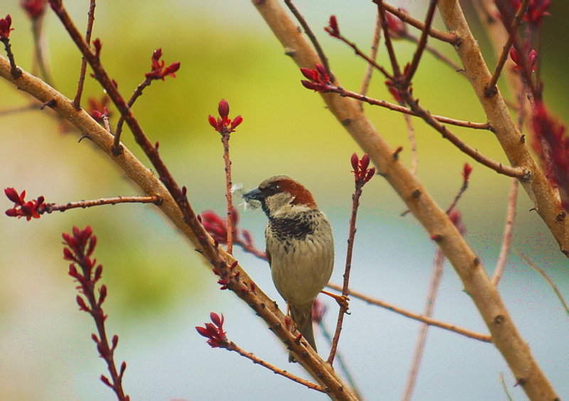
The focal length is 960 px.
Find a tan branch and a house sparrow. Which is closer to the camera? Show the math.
Tan branch: at (414, 316), depth ≈ 63.6 cm
House sparrow: at (296, 247), depth ≈ 75.2 cm
Comparison: 63.6 < 75.2
Answer: tan branch
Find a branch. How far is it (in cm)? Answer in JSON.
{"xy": [357, 193], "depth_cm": 55.7}
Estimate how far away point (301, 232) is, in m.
0.757
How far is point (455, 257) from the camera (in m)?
0.597
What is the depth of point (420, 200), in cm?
61.2
